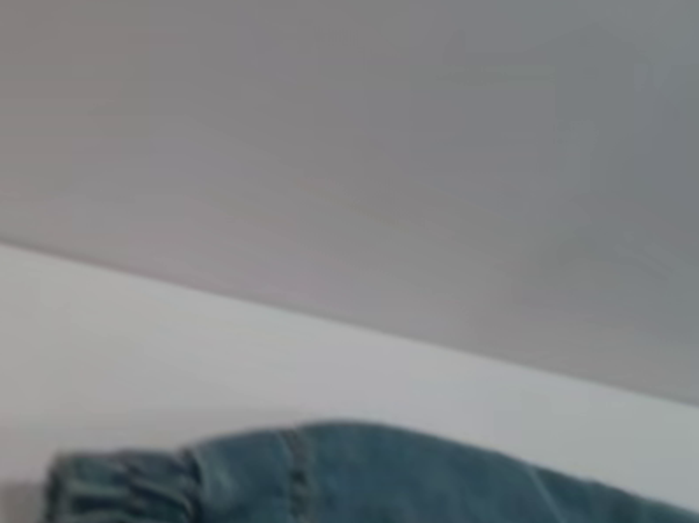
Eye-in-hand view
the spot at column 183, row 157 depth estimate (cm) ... 38.1
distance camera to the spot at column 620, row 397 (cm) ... 57.2
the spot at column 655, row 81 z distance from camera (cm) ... 42.3
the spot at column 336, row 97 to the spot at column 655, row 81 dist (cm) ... 13.4
